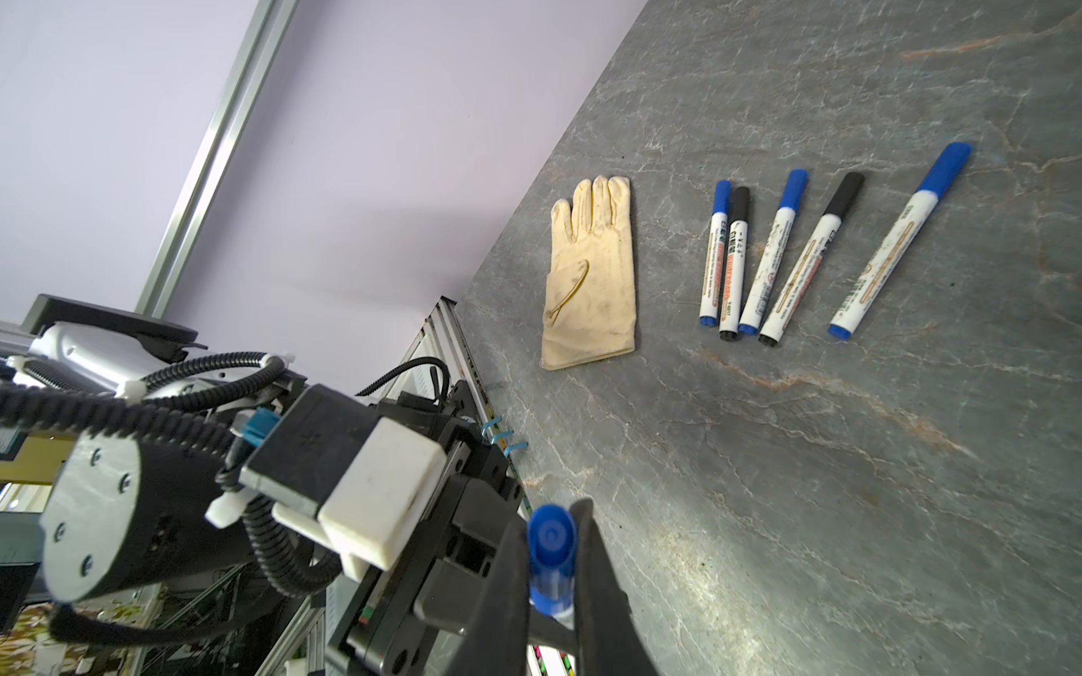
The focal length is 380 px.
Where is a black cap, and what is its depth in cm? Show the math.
Location: (847, 191)
Opposite edges: (834, 214), (858, 172)
Apparent size = sqrt((858 - 834)^2 + (214 - 172)^2) = 48 px
Real size ≈ 3.4 cm
Distance from the camera = focal length * real size / apparent size = 380 * 3.4 / 48 = 26.9 cm
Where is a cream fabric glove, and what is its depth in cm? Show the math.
Location: (592, 273)
Opposite edges: (587, 361), (595, 179)
Apparent size = sqrt((595 - 587)^2 + (361 - 179)^2) = 182 px
Real size ≈ 23.3 cm
Distance from the camera = focal length * real size / apparent size = 380 * 23.3 / 182 = 48.6 cm
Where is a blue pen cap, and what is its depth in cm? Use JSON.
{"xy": [956, 153], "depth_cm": 24.7}
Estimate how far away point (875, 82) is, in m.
0.307
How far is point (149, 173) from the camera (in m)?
0.482
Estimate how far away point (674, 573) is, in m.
0.296
